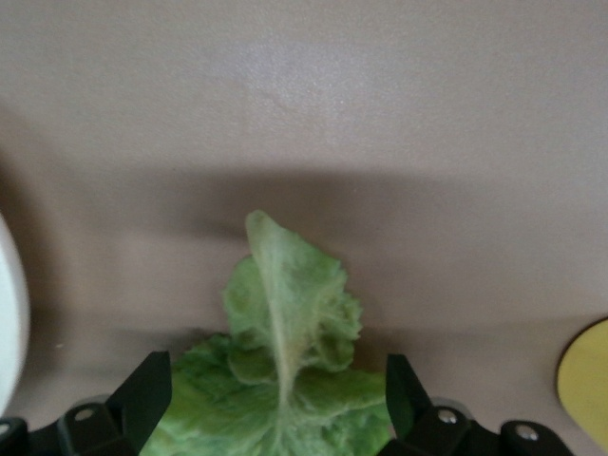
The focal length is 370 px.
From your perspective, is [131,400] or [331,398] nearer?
[131,400]

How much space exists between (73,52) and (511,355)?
0.777 feet

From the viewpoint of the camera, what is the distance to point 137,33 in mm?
145

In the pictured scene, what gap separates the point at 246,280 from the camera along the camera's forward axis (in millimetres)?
161

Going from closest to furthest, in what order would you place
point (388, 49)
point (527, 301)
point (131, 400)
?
point (131, 400) < point (388, 49) < point (527, 301)

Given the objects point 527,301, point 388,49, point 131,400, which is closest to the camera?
point 131,400

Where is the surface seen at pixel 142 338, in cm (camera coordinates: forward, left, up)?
(17.6, 7.9, -5.3)

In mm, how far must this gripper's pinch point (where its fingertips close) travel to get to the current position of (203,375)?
40

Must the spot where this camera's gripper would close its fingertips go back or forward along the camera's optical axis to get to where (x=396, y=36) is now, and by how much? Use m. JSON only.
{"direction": "back", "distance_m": 0.019}

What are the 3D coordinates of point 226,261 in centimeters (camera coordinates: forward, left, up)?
(16.7, 3.6, -1.5)

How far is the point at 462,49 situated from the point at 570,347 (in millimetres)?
148

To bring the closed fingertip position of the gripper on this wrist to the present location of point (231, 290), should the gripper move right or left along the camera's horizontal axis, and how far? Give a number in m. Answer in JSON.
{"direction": "left", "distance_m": 0.022}

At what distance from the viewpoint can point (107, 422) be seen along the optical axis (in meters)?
0.103

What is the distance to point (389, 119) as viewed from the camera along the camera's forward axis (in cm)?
15.3

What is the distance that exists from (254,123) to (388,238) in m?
0.076

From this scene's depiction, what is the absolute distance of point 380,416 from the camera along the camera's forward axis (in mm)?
183

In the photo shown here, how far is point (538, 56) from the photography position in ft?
0.483

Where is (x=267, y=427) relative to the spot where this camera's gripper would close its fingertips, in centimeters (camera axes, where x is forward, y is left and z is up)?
(0.1, 0.7, -3.0)

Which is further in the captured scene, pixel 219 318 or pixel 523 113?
pixel 219 318

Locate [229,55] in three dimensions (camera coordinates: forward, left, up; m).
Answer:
(0.147, 0.031, 0.070)

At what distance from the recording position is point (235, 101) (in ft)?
0.495

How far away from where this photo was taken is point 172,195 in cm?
16.0

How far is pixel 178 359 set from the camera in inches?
6.96

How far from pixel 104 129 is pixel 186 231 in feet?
0.177

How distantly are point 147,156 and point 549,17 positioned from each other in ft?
0.565

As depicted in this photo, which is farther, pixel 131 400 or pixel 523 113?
pixel 523 113

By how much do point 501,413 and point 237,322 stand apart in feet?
0.464
